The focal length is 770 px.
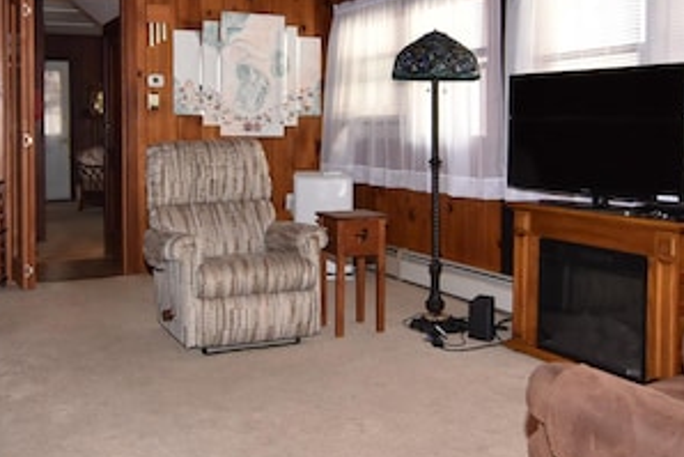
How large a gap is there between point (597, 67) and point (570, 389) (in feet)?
8.93

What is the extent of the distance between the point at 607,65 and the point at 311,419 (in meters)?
2.33

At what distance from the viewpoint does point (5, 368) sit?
357 cm

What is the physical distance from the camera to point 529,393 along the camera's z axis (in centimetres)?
178

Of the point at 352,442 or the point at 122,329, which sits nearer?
the point at 352,442

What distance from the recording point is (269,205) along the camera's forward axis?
176 inches

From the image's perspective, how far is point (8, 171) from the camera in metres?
5.24

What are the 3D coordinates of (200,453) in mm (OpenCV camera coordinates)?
(-499, 772, 2768)

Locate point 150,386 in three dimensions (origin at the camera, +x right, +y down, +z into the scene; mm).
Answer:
(-843, 681, 3411)

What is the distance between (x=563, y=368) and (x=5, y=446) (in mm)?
1992

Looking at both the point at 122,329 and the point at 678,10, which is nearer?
the point at 678,10

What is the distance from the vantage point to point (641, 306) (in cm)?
350

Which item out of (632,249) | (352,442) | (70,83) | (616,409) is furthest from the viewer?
(70,83)

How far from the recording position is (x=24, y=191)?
523 cm

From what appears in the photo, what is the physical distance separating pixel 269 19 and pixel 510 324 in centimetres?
312

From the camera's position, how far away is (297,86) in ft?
20.8

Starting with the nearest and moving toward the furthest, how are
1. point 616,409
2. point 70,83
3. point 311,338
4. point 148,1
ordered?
point 616,409 < point 311,338 < point 148,1 < point 70,83

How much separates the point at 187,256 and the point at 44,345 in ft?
3.03

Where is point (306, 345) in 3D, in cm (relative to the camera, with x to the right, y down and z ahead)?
(-20, 59, 409)

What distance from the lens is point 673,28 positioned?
142 inches

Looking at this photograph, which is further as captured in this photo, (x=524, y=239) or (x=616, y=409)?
(x=524, y=239)

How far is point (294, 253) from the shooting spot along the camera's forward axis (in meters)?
4.10

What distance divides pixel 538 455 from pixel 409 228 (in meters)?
3.92
